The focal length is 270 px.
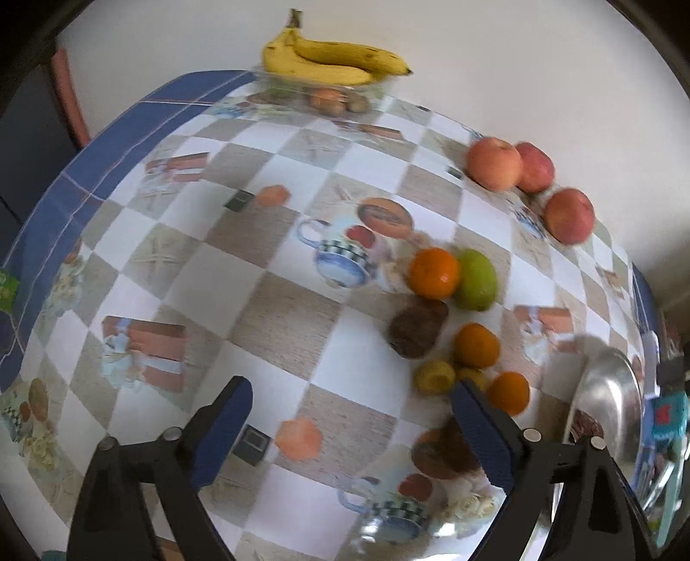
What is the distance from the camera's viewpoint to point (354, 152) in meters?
0.26

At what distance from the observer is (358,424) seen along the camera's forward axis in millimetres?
164

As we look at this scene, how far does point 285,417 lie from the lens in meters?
0.16

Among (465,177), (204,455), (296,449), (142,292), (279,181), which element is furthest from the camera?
(465,177)

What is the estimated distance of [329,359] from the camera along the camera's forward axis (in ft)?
0.58

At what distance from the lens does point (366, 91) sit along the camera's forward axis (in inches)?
9.79

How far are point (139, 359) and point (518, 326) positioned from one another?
0.32 meters

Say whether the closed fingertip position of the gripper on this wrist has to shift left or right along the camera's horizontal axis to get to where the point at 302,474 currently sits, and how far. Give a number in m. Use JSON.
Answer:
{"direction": "left", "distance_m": 0.030}

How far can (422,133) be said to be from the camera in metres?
0.30

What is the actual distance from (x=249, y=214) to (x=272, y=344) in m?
0.12

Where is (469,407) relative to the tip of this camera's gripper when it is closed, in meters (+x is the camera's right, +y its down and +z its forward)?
(0.049, 0.008, -0.036)

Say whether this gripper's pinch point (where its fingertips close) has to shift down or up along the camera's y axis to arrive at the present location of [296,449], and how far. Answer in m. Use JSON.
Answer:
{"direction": "down", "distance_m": 0.060}

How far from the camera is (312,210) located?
22.1 cm

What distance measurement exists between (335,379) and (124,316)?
18.2cm

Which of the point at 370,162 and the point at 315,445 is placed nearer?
the point at 315,445

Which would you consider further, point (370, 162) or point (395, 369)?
point (370, 162)

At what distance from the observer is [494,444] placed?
0.07 meters

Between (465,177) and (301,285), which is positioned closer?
(301,285)

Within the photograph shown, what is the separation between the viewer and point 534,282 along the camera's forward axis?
22.6 cm

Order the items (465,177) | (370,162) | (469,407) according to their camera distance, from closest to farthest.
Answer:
(469,407) < (370,162) < (465,177)

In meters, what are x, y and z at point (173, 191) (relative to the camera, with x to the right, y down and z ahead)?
(-0.182, -0.116, 0.211)

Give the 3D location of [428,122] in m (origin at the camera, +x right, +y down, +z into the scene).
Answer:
(0.118, -0.273, 0.320)

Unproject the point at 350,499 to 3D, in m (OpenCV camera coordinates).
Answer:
(0.001, 0.131, 0.141)

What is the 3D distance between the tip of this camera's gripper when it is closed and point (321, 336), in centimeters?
5.8

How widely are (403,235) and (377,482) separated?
7.77 inches

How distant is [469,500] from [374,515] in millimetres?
78
